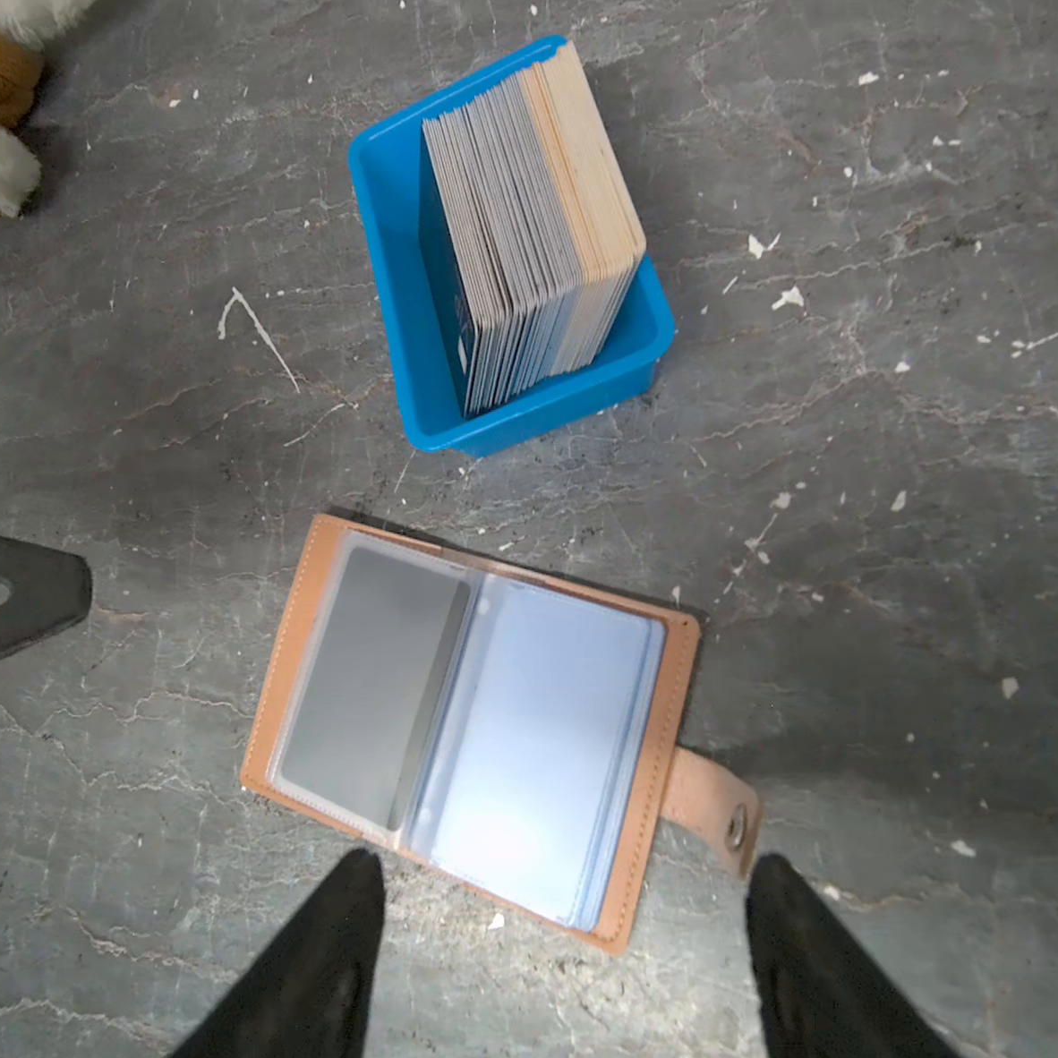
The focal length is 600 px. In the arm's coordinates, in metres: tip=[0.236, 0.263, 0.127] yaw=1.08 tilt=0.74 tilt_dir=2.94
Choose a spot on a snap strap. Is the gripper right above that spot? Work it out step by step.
Snap strap: at (720, 816)
Spot straight below the gripper: (645, 782)
Offset right in the image ~ 0.024 m
Offset up in the image ~ -0.009 m
Image right, in the arm's axes = (cos(yaw), sin(yaw)) = (cos(1.08), sin(1.08)) = (0.471, 0.882)
Image up, in the arm's axes = (-sin(yaw), cos(yaw)) = (-0.882, 0.471)
Move = offset right * image right + offset up * image up = 0.024 * (0.471, 0.882) + (-0.009) * (-0.882, 0.471) = (0.019, 0.017) m
Target = tip + move = (0.236, 0.263) + (0.019, 0.017) = (0.255, 0.280) m
Length of the move = sqrt(0.019**2 + 0.017**2) = 0.025 m
Lined up (within 0.02 m)? 0.025 >= 0.02, so no
